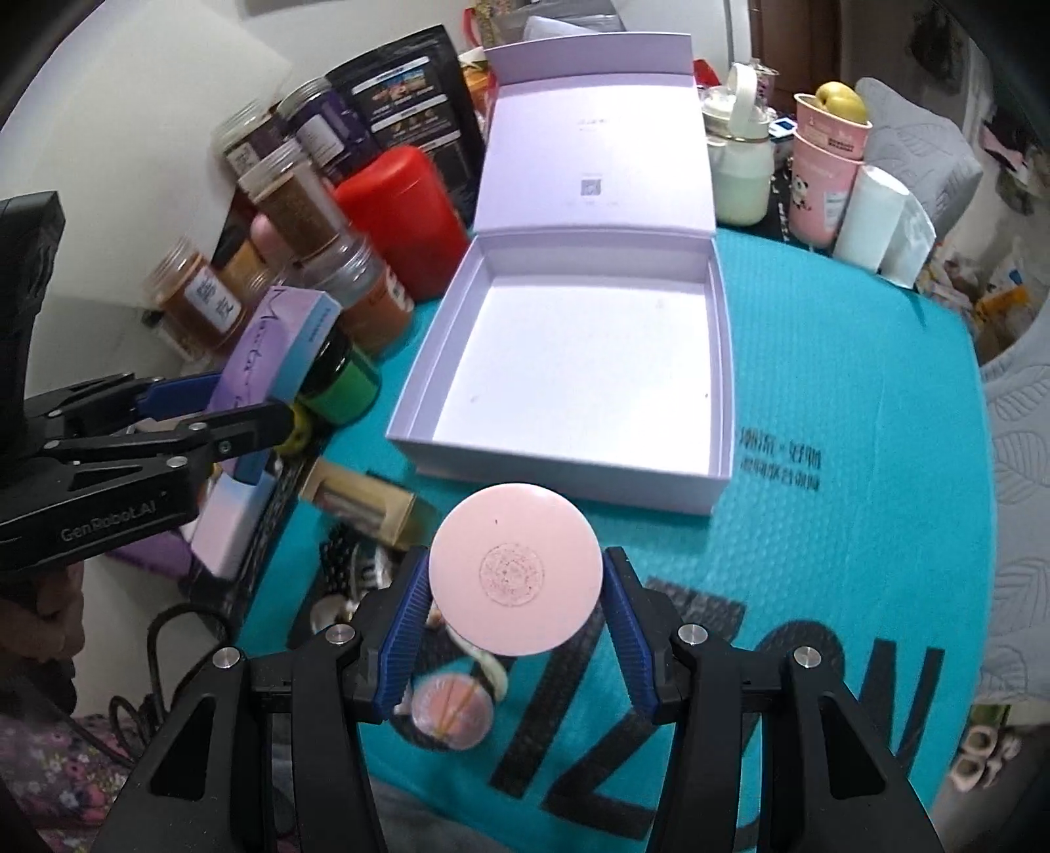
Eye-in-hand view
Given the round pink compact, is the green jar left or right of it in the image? Left.
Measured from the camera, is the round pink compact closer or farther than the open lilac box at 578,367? Closer.
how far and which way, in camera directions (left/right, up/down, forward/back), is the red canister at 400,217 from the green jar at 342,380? Right 4.3 centimeters; up 15.4 centimeters; back 0.5 centimeters.
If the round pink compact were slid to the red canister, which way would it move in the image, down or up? Up.
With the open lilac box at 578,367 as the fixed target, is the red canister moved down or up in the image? Down.
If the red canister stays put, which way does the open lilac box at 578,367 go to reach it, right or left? Left.
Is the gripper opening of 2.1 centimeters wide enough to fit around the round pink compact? No.
